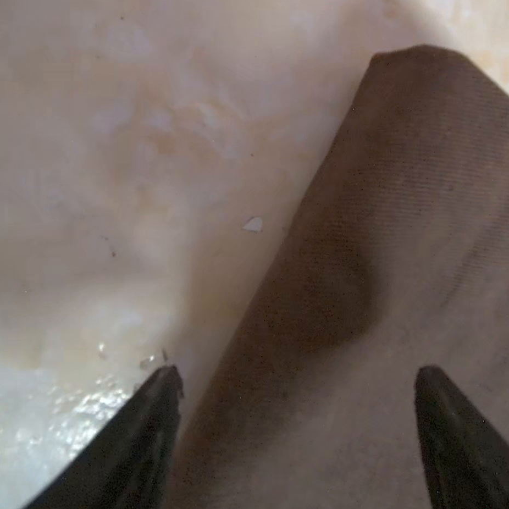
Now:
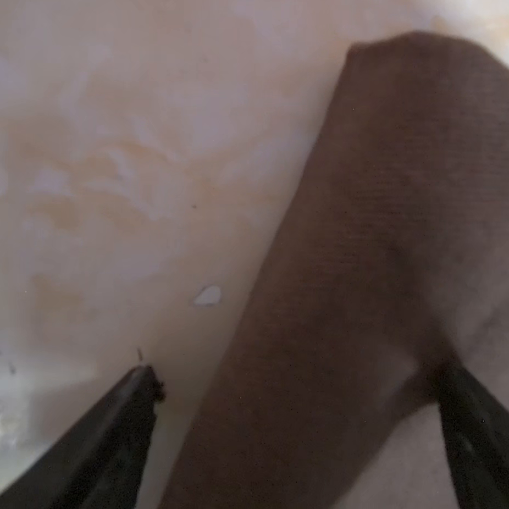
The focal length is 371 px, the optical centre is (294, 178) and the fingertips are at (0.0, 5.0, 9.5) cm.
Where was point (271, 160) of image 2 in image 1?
[308, 130]
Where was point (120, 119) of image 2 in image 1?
[210, 83]
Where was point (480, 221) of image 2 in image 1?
[463, 164]
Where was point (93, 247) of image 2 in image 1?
[180, 172]
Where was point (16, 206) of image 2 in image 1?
[134, 132]
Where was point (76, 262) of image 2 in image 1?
[167, 181]
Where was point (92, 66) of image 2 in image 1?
[197, 44]
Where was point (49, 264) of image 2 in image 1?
[150, 178]
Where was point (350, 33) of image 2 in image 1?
[371, 47]
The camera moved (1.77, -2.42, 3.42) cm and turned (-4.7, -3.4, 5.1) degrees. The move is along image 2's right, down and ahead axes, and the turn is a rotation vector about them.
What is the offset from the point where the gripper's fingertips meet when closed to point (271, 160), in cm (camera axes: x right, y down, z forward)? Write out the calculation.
In image 1: (308, 130)
Lens distortion: small
Without the rotation = (308, 130) rotated by (4.7, 3.4, -5.1) degrees = (325, 96)
Disparity in y = 96 - 160 = -64 px
Pixels from centre = 96 - 178 = -82 px
Depth = (focal length * move down - pixels from centre * move ahead) / disparity = (371 * (-2.42) - (-82) * 3.42) / (-64) = (-897.82 - (-280.44)) / (-64) = -617.38 / (-64) = 9.6 cm
Right of the camera = (x - centre x) * depth / focal length = (271 - 294) * 9.6 / 371 = -0.6 cm
Down from the camera = (y - centre y) * depth / focal length = (160 - 178) * 9.6 / 371 = -0.5 cm
From the fingertips = (right, down, depth) - fingertips = (-0.6, -0.5, 9.6) - (0.0, 5.0, 9.5) = (-0.6, -5.5, 0.1) cm
Would closing now pinch that exact spot? no
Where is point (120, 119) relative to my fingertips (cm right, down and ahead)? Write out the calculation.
In image 1: (210, 83)
Lens distortion: small
Without the rotation = (210, 83) rotated by (4.7, 3.4, -5.1) degrees = (222, 58)
Disparity in x = 222 - 120 = 102 px
Pixels from centre = 222 - 294 = -72 px
Depth = (focal length * move right - pixels from centre * move ahead) / disparity = (371 * 1.77 - (-72) * 3.42) / 102 = (656.67 - (-246.24)) / 102 = 902.91 / 102 = 8.9 cm
Right of the camera = (x - centre x) * depth / focal length = (120 - 294) * 8.9 / 371 = -4.2 cm
Down from the camera = (y - centre y) * depth / focal length = (119 - 178) * 8.9 / 371 = -1.4 cm
From the fingertips = (right, down, depth) - fingertips = (-4.2, -1.4, 8.9) - (0.0, 5.0, 9.5) = (-4.2, -6.4, -0.6) cm
Would closing now pinch that exact spot? no
